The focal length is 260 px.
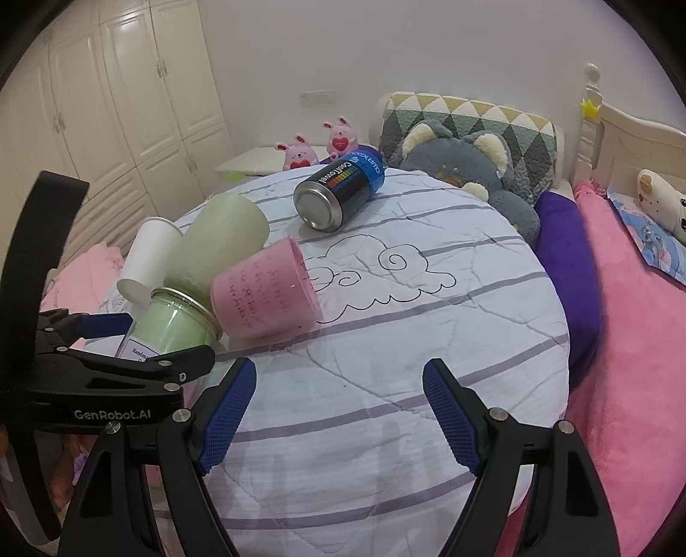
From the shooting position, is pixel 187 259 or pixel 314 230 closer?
pixel 187 259

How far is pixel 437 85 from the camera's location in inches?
31.17

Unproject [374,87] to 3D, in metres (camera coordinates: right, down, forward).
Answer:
(0.169, -0.967, 0.959)

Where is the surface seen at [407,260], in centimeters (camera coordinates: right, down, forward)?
(6.6, -3.1, 24.2)

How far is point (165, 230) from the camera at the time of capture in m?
0.257

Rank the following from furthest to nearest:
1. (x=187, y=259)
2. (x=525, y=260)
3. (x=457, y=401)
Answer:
1. (x=525, y=260)
2. (x=187, y=259)
3. (x=457, y=401)

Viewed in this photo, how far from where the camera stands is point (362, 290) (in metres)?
0.223

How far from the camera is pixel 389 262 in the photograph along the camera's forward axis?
9.54 inches

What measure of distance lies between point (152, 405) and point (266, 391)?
9.4 centimetres

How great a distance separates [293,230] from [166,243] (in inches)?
6.12

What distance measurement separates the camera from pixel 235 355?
0.637 ft

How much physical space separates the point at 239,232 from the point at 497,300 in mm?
236

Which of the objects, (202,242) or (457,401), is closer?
(457,401)

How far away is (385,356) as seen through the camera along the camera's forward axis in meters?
0.177

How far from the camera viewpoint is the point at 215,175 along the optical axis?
1831 millimetres

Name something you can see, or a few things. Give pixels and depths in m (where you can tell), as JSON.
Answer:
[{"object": "table cloth", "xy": [407, 321], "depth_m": 0.194}, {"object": "grey plush", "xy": [472, 167], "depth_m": 0.668}, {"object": "white wardrobe", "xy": [120, 107]}]

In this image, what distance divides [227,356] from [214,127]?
2.164 m

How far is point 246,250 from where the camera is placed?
0.234m
